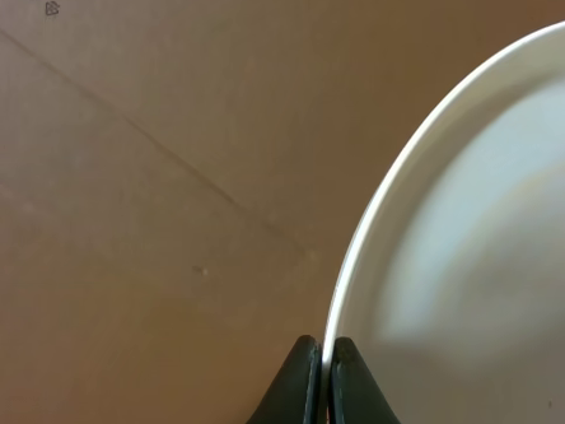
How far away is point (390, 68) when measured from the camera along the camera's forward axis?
19.44 inches

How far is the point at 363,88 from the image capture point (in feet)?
1.636

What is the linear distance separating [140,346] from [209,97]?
1.157 feet

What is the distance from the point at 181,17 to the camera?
0.442 metres

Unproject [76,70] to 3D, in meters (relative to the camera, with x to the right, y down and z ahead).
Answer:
(-0.210, -0.146, 0.448)

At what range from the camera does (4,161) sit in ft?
1.545

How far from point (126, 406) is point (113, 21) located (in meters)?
0.518

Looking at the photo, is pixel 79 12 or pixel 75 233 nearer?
pixel 79 12

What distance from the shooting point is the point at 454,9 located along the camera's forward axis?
18.84 inches

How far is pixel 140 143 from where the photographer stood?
485mm

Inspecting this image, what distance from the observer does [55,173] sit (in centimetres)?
48.4

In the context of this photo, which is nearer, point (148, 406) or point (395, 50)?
point (395, 50)

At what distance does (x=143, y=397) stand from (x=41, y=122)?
1.326ft

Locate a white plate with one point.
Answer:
[552, 223]

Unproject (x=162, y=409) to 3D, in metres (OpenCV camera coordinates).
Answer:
(-0.179, 0.297, 0.640)

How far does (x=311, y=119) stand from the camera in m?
0.504

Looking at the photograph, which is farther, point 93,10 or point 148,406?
point 148,406

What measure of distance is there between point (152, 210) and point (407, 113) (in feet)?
1.120
